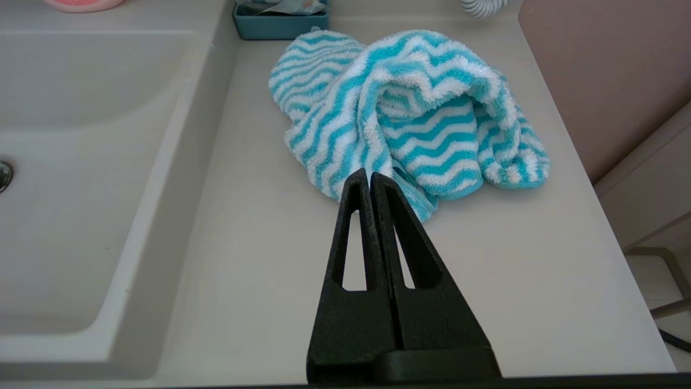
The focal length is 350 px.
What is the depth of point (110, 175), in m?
0.386
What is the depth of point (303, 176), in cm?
32.9
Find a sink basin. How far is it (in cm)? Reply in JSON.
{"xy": [114, 92], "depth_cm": 40.0}
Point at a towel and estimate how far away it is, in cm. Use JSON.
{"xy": [399, 106], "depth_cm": 27.5}
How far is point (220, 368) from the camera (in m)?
0.249
